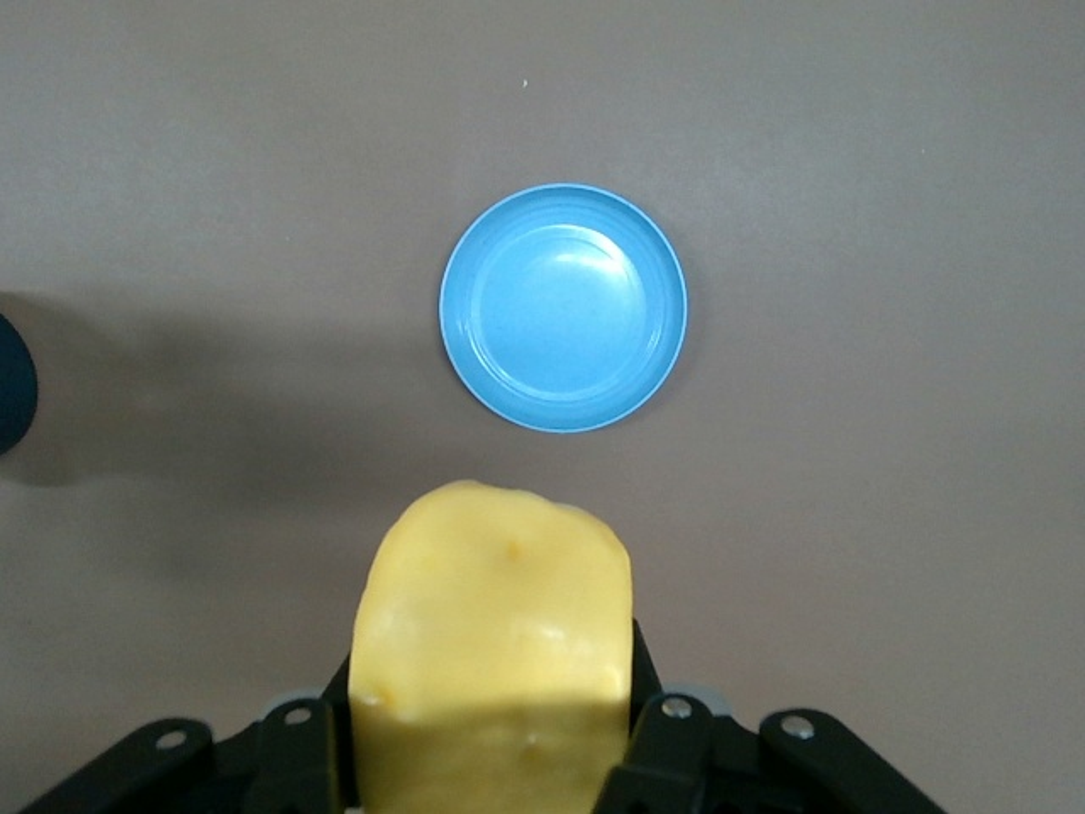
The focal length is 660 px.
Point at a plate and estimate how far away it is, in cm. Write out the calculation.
Pixel: (563, 306)
Edge pixels: (439, 296), (685, 320)
Size in pixels = √((685 − 439)² + (320 − 296)²) = 247 px
Physical size ≈ 19.9 cm
Distance from the camera = focal length × physical size / size in pixels = 660 × 19.9 / 247 = 53.2 cm
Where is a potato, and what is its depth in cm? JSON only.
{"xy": [492, 645], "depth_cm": 11.9}
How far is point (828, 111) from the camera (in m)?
0.503
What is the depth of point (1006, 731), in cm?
61.1
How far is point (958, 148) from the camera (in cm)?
50.4
